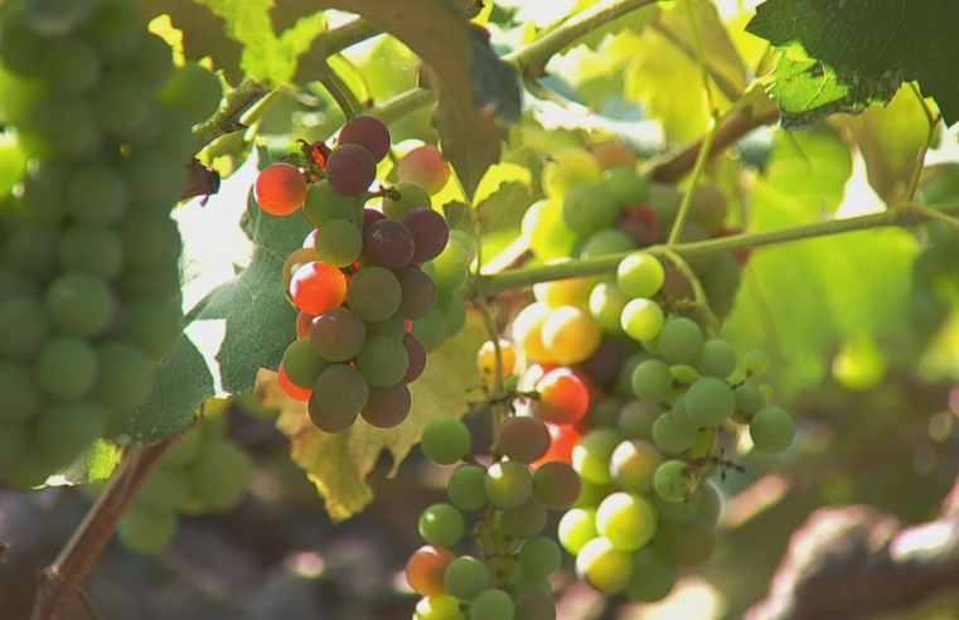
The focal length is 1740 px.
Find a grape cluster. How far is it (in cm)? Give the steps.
Position in the image: (362, 282)
Edge pixels: (354, 119), (367, 421)
Size in pixels = sqrt((367 - 354)^2 + (421 - 119)^2) = 302 px
True size ≈ 7.5 cm
Distance = focal length * true size / size in pixels = 1740 * 7.5 / 302 = 43.2 cm
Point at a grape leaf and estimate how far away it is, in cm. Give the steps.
Position in the image: (369, 441)
Edge pixels: (301, 466), (485, 335)
Size in pixels = sqrt((485 - 301)^2 + (466 - 335)^2) = 226 px
True size ≈ 7.3 cm
Distance = focal length * true size / size in pixels = 1740 * 7.3 / 226 = 56.2 cm
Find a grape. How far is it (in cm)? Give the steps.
Position in the image: (604, 566)
Edge pixels: (581, 548), (628, 582)
Size in pixels = sqrt((628 - 581)^2 + (582 - 548)^2) = 58 px
True size ≈ 1.8 cm
Distance = focal length * true size / size in pixels = 1740 * 1.8 / 58 = 54.0 cm
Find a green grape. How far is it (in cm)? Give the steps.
Position in the image: (122, 376)
Edge pixels: (119, 411), (124, 340)
Size in pixels = sqrt((124 - 119)^2 + (411 - 340)^2) = 71 px
True size ≈ 1.5 cm
Distance = focal length * true size / size in pixels = 1740 * 1.5 / 71 = 36.8 cm
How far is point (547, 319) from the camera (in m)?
0.57
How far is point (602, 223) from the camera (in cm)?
58.7
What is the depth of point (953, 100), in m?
0.52
